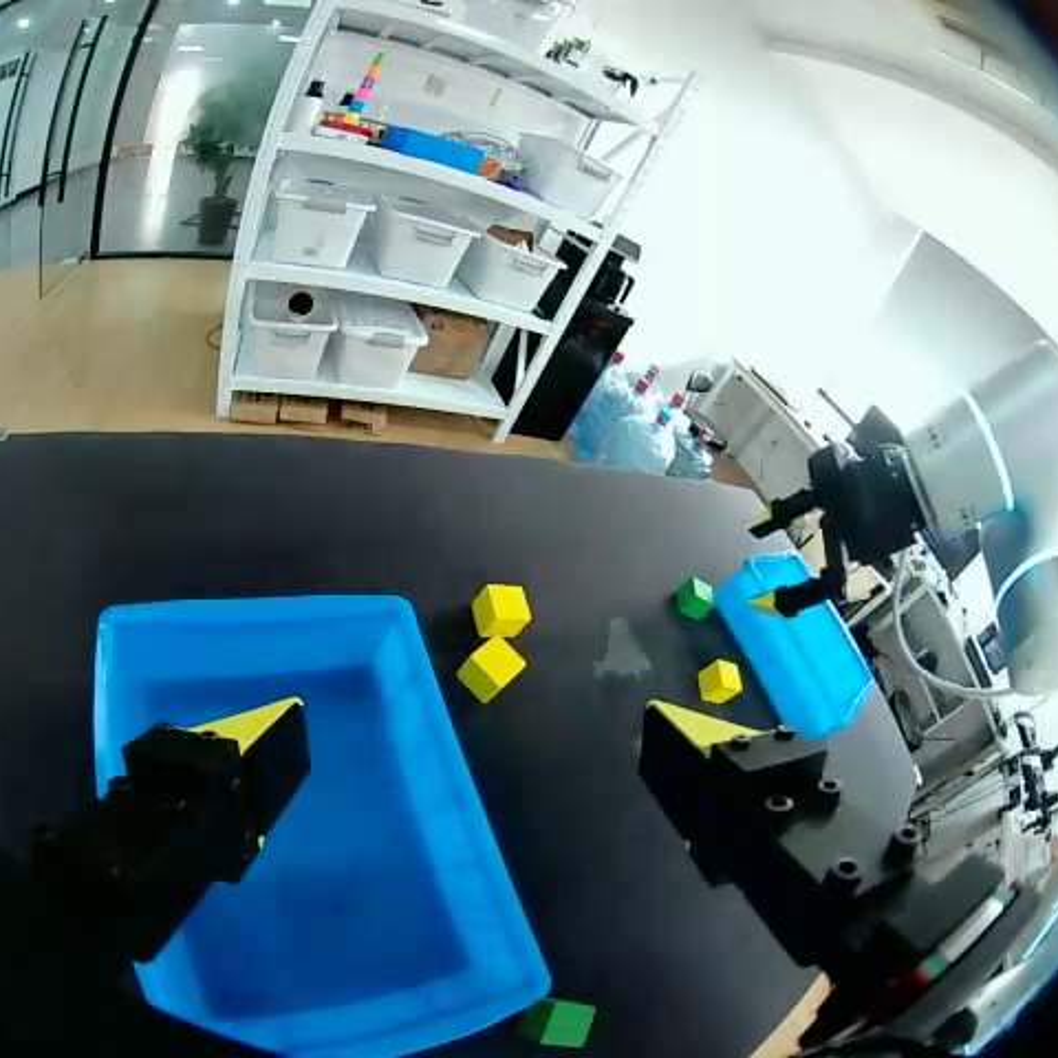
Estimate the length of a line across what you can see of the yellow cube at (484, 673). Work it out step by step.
Physical size ≈ 4.2 cm
Endpoints: (469, 689), (513, 646)
Size in pixels = √((513 - 469)² + (689 - 646)²) = 62 px
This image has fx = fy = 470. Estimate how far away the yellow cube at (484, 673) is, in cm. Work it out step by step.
Depth = focal length · physical size / size in pixels = 470 · 4.2 / 62 = 31.8 cm
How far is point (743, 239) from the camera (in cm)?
201.0
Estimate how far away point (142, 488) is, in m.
0.30
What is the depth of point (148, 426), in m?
1.23
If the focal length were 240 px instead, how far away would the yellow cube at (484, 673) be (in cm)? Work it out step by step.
Depth = focal length · physical size / size in pixels = 240 · 4.2 / 62 = 16.3 cm
